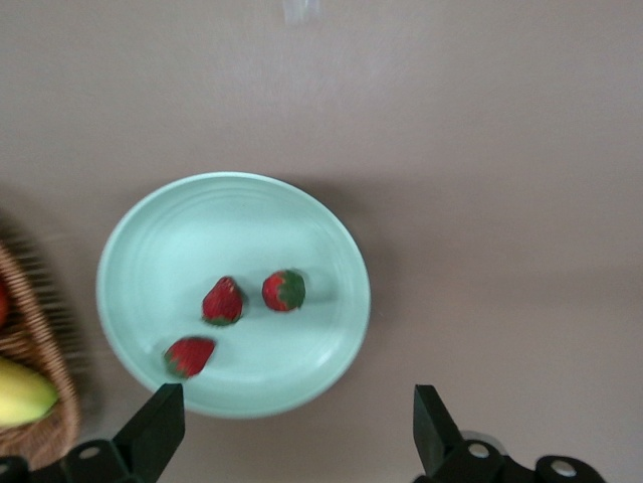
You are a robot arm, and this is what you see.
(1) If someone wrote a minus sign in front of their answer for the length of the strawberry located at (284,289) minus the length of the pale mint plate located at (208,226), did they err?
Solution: No.
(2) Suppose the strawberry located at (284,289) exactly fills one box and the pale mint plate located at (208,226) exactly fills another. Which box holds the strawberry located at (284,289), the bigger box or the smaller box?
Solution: The smaller box.
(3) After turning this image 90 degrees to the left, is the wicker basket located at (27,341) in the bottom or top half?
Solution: Bottom.
